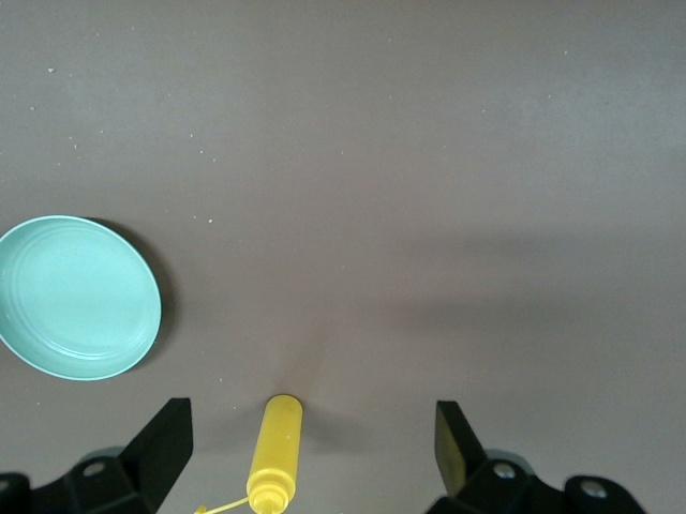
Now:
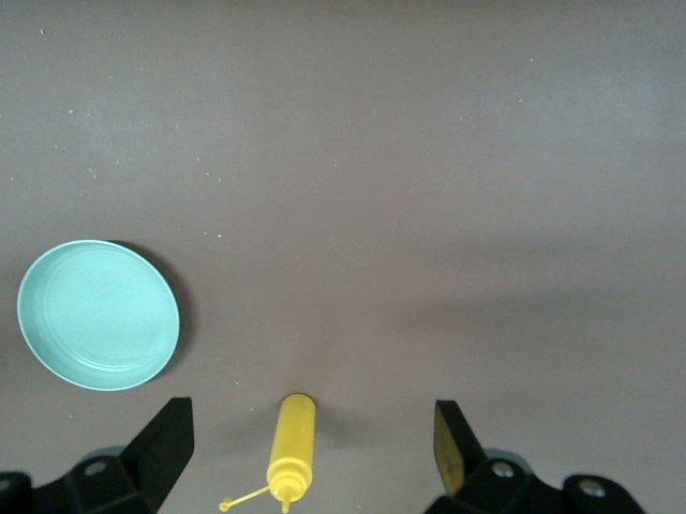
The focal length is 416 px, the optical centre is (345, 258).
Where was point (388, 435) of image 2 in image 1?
[377, 443]
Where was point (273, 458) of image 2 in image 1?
[255, 468]
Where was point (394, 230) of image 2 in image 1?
[401, 228]
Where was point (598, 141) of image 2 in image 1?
[628, 147]
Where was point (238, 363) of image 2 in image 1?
[223, 358]
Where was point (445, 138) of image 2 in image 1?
[464, 131]
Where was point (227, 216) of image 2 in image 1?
[220, 200]
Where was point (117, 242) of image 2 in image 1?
[96, 220]
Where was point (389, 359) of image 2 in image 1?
[385, 364]
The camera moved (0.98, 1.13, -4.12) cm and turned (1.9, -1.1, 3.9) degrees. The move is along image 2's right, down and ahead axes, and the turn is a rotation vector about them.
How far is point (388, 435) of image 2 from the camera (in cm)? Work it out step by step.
In image 1: (377, 443)
Lens distortion: small
Without the rotation = (377, 443) rotated by (-1.9, 1.1, -3.9) degrees = (399, 457)
Parallax in y = 457 - 435 = 22 px
Pixels from centre = 457 - 258 = 199 px
Depth = (focal length * move down - pixels from centre * move ahead) / parallax = (416 * 1.13 - 199 * (-4.12)) / 22 = (470.08 - (-819.88)) / 22 = 1289.96 / 22 = 58.6 cm
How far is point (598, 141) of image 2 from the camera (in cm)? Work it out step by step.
In image 1: (628, 147)
Lens distortion: small
Without the rotation = (628, 147) rotated by (-1.9, 1.1, -3.9) degrees = (629, 141)
Parallax in x = 629 - 598 = 31 px
Pixels from centre = 629 - 345 = 284 px
Depth = (focal length * move right - pixels from centre * move ahead) / parallax = (416 * 0.98 - 284 * (-4.12)) / 31 = (407.68 - (-1170.08)) / 31 = 1577.76 / 31 = 50.9 cm
